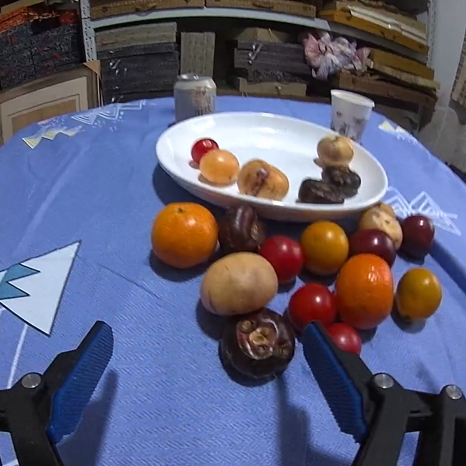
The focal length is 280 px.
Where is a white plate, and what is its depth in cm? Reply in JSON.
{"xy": [269, 138], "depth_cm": 35.5}
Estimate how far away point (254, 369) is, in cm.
12.8
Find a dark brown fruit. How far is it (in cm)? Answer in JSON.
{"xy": [258, 343], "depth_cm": 13.4}
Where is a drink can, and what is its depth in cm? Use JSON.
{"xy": [196, 97], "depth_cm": 35.6}
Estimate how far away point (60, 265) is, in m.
0.20
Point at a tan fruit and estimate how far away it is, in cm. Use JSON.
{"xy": [239, 283], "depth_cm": 14.0}
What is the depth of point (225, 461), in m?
0.11
